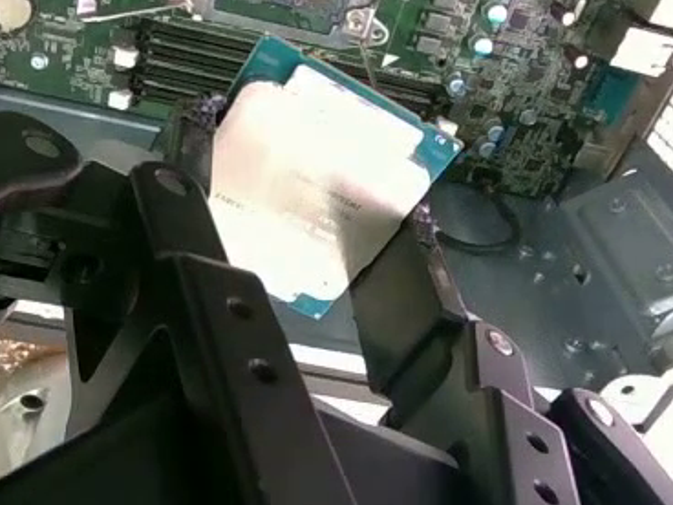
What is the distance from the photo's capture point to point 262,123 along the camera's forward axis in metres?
0.141

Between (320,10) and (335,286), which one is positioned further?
(320,10)

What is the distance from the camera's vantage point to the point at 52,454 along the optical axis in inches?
2.61

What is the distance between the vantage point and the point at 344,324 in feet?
0.825

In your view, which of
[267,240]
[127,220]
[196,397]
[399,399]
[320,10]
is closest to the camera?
[196,397]

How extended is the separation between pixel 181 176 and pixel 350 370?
12.9cm

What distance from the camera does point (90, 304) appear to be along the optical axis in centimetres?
10.6

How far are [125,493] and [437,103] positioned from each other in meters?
0.294

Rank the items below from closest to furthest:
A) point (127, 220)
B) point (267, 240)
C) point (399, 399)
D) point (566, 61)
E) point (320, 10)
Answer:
point (127, 220) < point (399, 399) < point (267, 240) < point (320, 10) < point (566, 61)

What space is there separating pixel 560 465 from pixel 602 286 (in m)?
0.203

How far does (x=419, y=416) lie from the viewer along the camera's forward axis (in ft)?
0.395

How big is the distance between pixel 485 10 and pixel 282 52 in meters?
0.206

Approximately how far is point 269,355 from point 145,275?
0.024 meters

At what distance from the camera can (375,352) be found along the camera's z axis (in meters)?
0.146

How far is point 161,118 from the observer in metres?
0.333

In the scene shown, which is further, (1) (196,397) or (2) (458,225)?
(2) (458,225)

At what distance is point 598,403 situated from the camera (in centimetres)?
12.4

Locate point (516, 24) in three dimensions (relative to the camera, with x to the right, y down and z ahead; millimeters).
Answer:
(78, -100, 327)

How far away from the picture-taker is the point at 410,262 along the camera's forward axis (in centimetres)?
14.7

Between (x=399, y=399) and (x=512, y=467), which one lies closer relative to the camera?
(x=512, y=467)

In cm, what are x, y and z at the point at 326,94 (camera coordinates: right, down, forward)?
(-0.2, -3.0, 13.7)

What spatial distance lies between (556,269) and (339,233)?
183 millimetres

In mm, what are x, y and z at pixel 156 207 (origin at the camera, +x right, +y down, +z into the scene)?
(-26, -7, 104)
